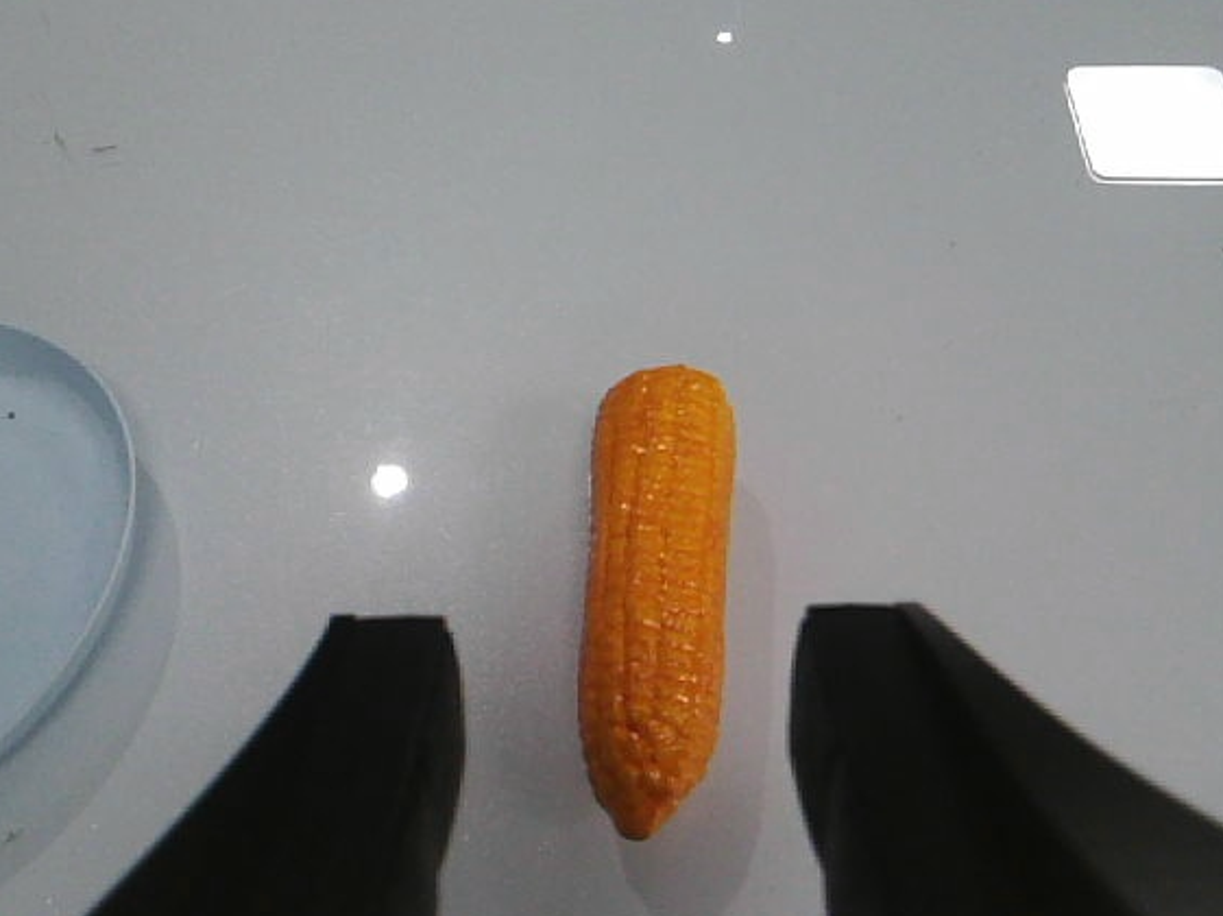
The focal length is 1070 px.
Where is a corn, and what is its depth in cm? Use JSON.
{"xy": [663, 435], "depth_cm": 31.1}
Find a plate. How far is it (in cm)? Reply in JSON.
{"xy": [20, 435], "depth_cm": 37.6}
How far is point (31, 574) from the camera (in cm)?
34.4
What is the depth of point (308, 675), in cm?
9.9
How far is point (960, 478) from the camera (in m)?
0.350
